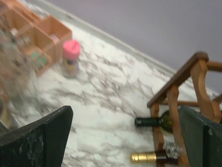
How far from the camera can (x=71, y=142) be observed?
479 mm

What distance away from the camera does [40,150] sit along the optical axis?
0.101 m

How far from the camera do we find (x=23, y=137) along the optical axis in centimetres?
8.9

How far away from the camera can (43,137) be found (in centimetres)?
10.4

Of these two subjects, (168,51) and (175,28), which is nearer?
(175,28)

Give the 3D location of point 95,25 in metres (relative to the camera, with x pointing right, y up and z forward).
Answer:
(-0.055, 0.208, 0.684)

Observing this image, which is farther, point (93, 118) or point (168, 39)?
point (168, 39)

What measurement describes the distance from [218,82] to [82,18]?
21.51 inches

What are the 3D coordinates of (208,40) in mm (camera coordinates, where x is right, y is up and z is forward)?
(289, 129, 521)

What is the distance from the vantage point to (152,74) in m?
0.643

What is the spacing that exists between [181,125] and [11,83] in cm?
31.0

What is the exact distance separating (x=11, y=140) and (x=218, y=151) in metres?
0.091

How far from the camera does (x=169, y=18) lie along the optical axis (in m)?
0.524

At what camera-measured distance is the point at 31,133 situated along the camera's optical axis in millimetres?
94

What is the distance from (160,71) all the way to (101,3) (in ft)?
0.992

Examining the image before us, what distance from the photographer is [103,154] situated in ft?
1.575
